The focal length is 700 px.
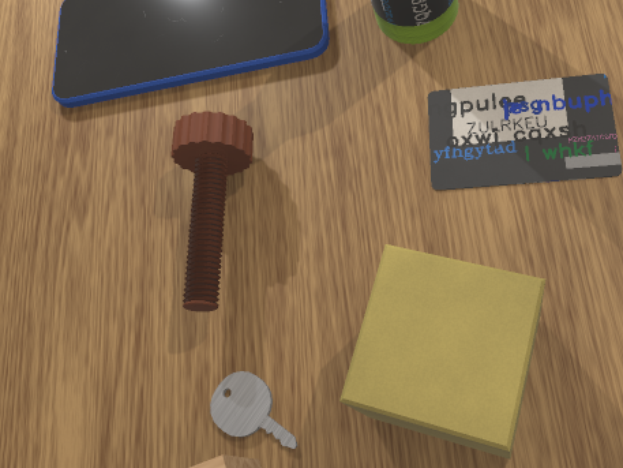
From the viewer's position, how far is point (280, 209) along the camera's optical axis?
1.122 feet

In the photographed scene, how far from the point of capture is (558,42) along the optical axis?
0.333 metres

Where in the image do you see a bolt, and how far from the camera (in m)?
[210,158], 0.331 m

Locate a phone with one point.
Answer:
(191, 25)

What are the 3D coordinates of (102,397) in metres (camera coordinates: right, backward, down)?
(-0.096, -0.333, 0.075)

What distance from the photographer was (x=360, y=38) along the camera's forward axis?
0.364 metres

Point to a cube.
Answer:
(446, 348)

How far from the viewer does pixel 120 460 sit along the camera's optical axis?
12.61 inches

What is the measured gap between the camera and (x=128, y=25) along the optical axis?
1.307 feet

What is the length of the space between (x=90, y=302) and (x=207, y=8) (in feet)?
0.558

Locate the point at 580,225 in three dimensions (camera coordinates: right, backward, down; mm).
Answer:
(119, -300, -4)

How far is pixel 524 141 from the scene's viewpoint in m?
0.319

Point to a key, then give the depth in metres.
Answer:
(247, 408), 0.310 metres

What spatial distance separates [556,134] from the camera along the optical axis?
0.316m

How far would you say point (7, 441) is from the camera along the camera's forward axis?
0.338 m

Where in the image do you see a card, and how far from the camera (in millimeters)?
(522, 133), 321 millimeters
